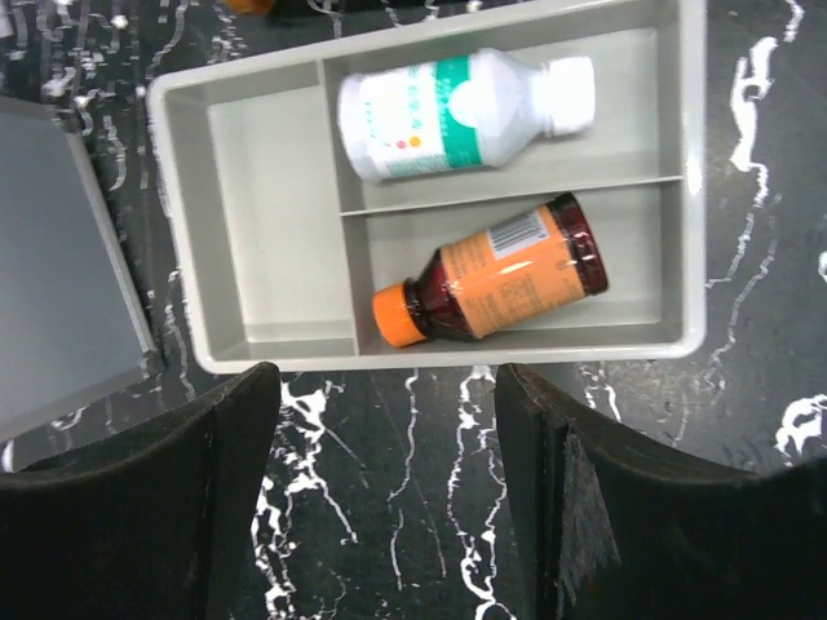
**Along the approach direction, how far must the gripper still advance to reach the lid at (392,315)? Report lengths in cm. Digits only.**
6.1

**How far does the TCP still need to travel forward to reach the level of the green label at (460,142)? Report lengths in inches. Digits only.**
3.9

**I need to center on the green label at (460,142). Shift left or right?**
right

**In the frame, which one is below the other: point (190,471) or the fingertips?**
Point (190,471).

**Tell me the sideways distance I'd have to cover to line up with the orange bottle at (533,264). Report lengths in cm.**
right: 5.6

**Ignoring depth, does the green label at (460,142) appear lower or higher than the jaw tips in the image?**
Higher.

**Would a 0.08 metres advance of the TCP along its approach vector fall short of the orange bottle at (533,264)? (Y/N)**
N.

